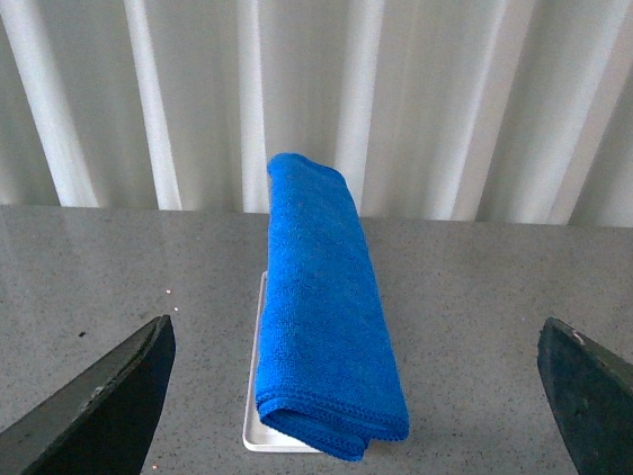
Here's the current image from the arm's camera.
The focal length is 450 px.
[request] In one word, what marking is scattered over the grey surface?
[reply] Specks
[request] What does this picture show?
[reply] A blue cloth is draped over something on a grey surface, with a pale curtain behind it and dark gripper fingers at the sides.
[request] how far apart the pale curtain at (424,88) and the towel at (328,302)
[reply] 430 mm.
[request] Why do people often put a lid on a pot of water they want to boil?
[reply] To trap heat so it boils faster
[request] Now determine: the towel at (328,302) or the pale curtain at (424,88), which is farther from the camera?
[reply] The pale curtain.
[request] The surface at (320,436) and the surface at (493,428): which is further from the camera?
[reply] The surface at (493,428).
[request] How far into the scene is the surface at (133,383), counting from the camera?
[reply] 80 mm.
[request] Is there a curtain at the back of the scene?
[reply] Yes, a pale curtain hangs at the back.
